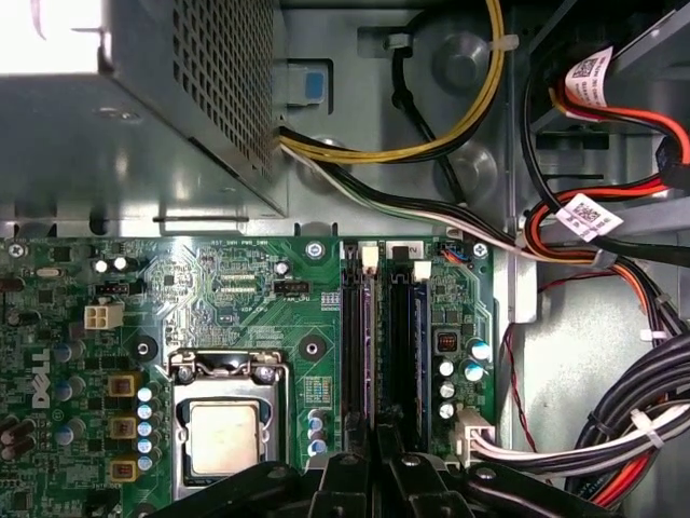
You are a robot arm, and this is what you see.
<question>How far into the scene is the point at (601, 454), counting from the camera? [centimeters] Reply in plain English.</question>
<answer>Looking through the camera, the point at (601, 454) is about 13.6 centimeters away.</answer>
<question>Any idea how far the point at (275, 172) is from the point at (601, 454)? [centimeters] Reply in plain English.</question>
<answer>The vector from the point at (275, 172) to the point at (601, 454) has a length of 14.8 centimeters.</answer>
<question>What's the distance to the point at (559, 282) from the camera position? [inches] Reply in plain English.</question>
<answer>The z-distance from the camera to the point at (559, 282) is 7.9 inches.</answer>
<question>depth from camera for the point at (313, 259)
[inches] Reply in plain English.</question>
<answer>Along the camera's viewing axis, the point at (313, 259) is 7.4 inches out.</answer>
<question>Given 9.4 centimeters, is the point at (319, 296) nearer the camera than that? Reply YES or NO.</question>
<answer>NO</answer>
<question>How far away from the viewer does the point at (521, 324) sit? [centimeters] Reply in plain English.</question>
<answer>The camera is separated from the point at (521, 324) by 19.9 centimeters.</answer>
